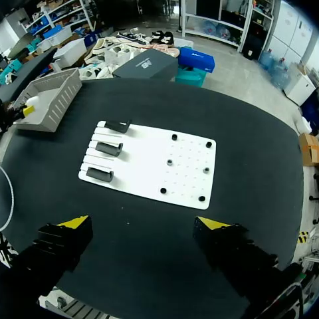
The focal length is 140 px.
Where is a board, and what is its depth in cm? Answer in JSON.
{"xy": [188, 166], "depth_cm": 28.6}
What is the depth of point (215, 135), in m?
0.307
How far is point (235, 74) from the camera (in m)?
1.343
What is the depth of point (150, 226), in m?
0.268
